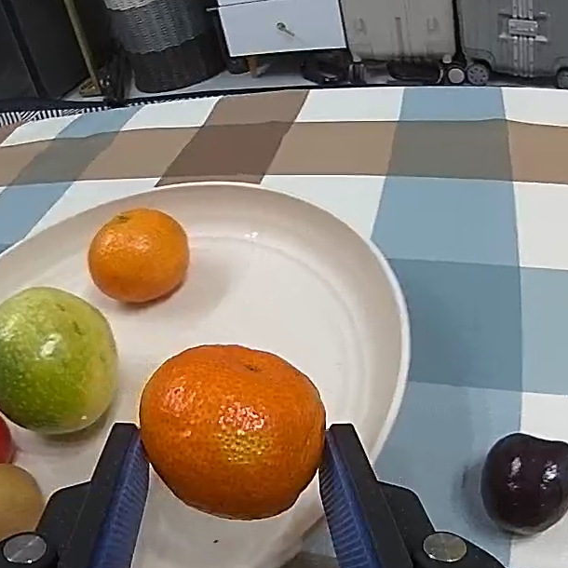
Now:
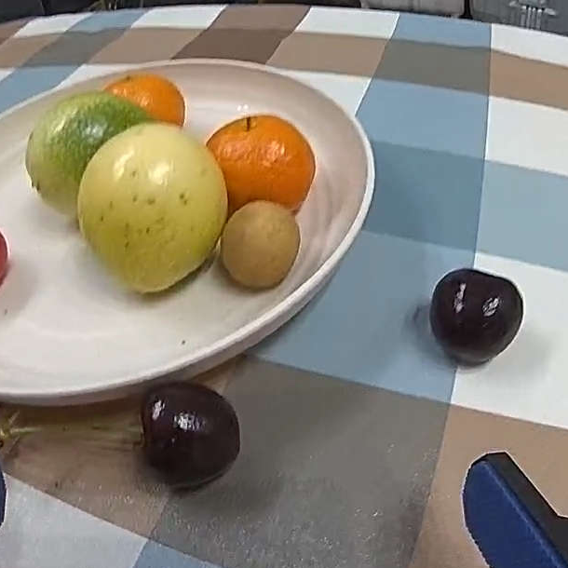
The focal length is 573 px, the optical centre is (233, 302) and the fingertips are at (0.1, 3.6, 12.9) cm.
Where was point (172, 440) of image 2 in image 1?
out of view
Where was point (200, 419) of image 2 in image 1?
out of view
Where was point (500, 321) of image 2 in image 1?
[558, 490]
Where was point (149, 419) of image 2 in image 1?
out of view
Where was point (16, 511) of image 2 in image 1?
out of view
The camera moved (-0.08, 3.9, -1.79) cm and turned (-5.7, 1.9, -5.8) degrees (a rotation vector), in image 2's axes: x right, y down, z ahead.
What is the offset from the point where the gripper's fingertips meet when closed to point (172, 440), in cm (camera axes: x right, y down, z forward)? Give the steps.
Same point in image 1: out of view, so can't triangulate
Estimated depth ≈ 13.6 cm
Right of the camera = (x - centre x) * depth / focal length = (172 - 233) * 13.6 / 573 = -1.4 cm
Down from the camera = (y - centre y) * depth / focal length = (440 - 302) * 13.6 / 573 = 3.3 cm
From the fingertips = (right, down, depth) - fingertips = (-1.4, 3.3, 13.6) - (0.1, 3.6, 12.9) = (-1.5, -0.3, 0.7) cm
Would the fingertips close on that exact spot? maybe
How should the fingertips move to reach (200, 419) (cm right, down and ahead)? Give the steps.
Same point in image 1: out of view, so can't triangulate
Estimated depth ≈ 13.8 cm
Right of the camera = (x - centre x) * depth / focal length = (200 - 233) * 13.8 / 573 = -0.8 cm
Down from the camera = (y - centre y) * depth / focal length = (419 - 302) * 13.8 / 573 = 2.8 cm
From the fingertips = (right, down, depth) - fingertips = (-0.8, 2.8, 13.8) - (0.1, 3.6, 12.9) = (-0.9, -0.8, 0.9) cm
Would the fingertips close on that exact spot? maybe
